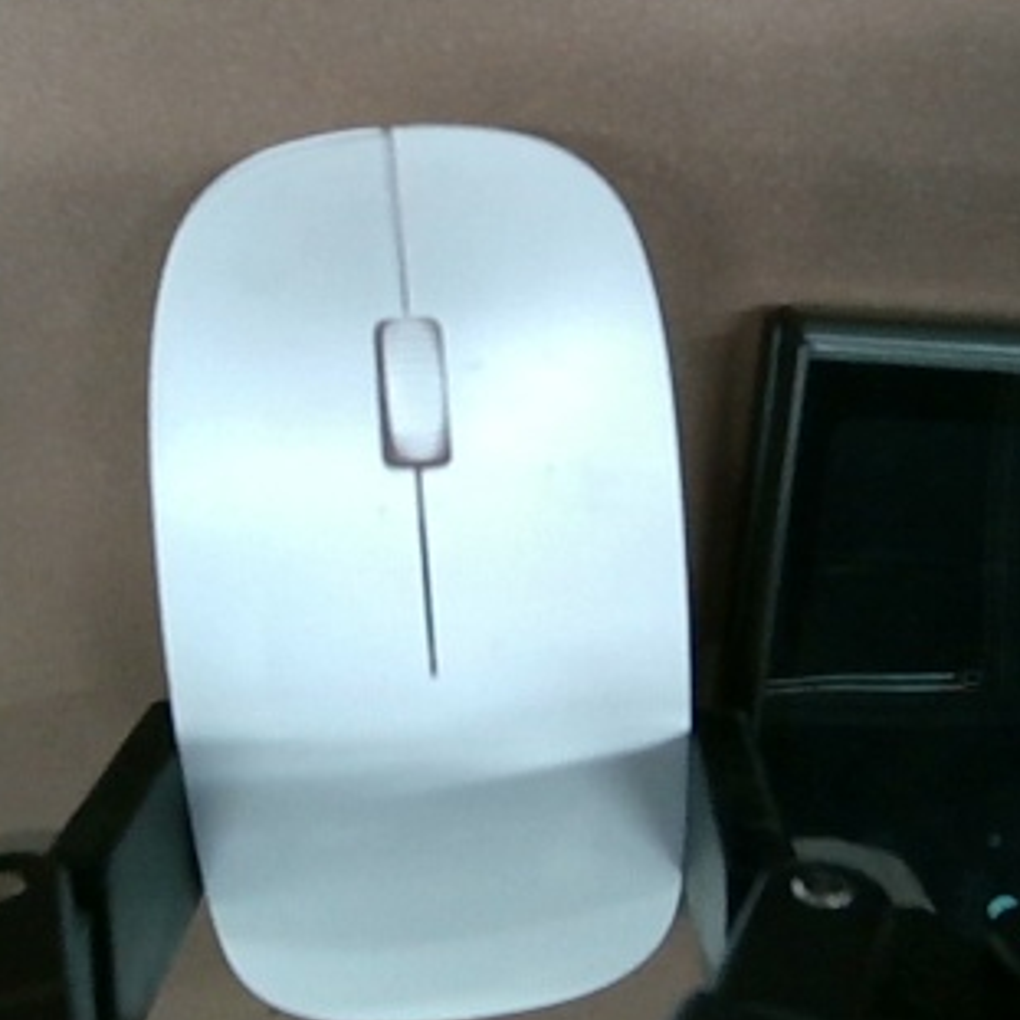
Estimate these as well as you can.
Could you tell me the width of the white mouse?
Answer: 57 millimeters.
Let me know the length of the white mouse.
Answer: 104 millimeters.
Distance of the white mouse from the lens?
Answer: 139 millimeters.
